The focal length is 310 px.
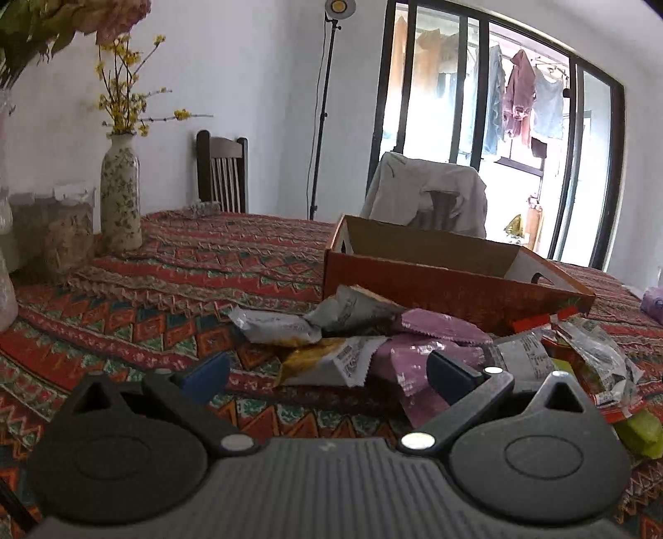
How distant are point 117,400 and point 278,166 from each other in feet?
6.460

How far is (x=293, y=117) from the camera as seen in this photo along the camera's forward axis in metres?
1.827

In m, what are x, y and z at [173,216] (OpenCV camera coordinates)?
(-0.382, -0.148, 0.684)

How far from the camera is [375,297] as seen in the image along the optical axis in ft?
0.798

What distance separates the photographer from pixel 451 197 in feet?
4.050

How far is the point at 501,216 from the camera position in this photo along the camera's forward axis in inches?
137.00

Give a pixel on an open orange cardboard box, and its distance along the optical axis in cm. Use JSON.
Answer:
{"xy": [439, 285], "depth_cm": 28.5}

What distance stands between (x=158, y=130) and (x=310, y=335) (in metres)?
0.695

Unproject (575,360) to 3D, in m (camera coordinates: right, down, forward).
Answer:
(0.205, 0.070, 0.190)

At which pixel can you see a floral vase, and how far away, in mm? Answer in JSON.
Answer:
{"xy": [120, 193], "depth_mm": 393}

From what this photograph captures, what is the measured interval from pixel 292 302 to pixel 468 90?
2.313 m

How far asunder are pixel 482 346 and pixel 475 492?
0.190 m

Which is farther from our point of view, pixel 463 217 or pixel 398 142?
pixel 398 142

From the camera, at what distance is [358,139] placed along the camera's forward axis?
1899mm

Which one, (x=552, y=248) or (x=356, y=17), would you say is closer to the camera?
(x=356, y=17)

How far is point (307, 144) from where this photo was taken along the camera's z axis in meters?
1.873

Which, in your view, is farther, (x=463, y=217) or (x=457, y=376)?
(x=463, y=217)

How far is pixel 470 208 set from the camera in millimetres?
1208

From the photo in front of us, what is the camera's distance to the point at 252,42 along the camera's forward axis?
3.323 feet
